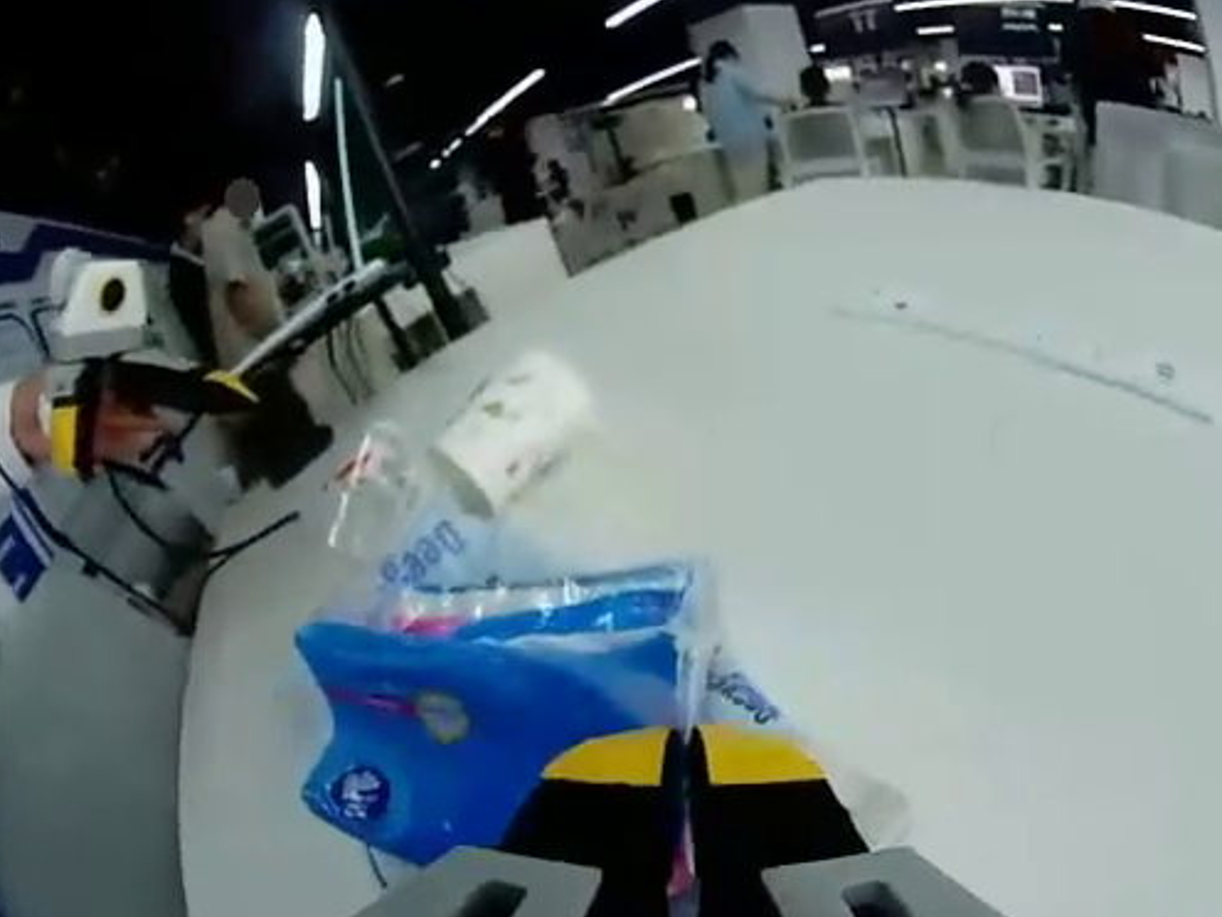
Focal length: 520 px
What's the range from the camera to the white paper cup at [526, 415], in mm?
It's roughly 268 millimetres from the lens.
